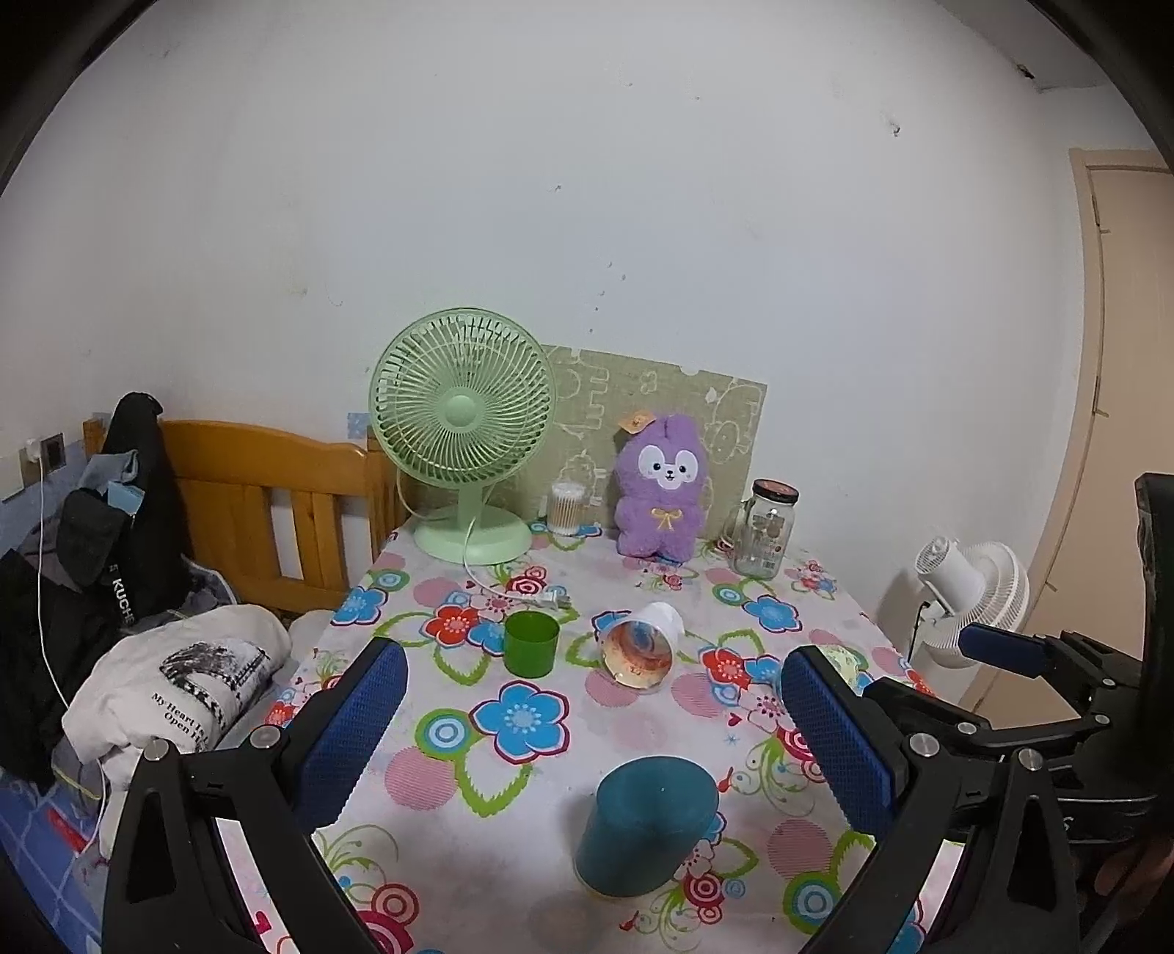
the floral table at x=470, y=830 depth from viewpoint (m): 0.25
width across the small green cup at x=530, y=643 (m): 0.05
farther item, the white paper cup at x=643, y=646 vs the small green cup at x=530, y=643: white paper cup
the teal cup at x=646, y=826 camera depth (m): 0.17
